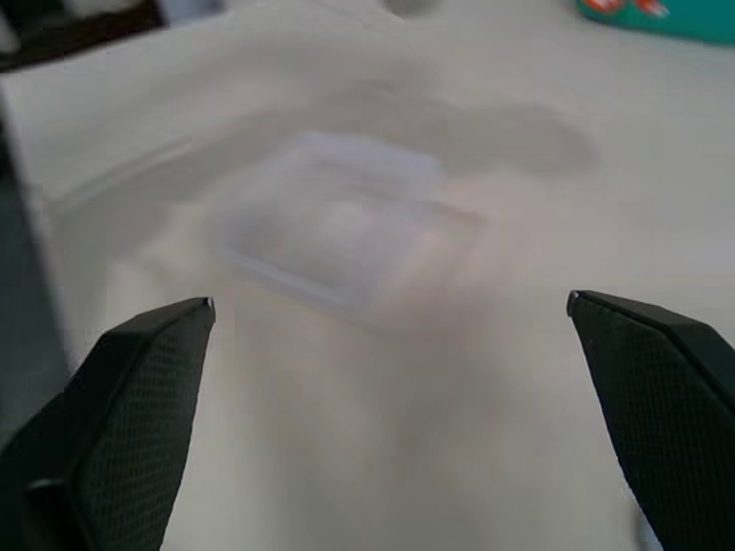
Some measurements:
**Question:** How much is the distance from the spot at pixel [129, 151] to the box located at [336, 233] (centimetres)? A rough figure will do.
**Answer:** 22

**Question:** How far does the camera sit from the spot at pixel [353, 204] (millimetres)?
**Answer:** 357

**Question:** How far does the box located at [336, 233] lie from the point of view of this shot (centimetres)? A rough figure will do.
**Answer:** 34

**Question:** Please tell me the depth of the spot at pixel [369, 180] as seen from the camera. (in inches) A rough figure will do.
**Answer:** 15

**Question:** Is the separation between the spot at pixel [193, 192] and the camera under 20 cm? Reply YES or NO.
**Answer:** NO.

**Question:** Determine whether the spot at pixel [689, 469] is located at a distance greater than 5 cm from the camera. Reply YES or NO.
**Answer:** YES.

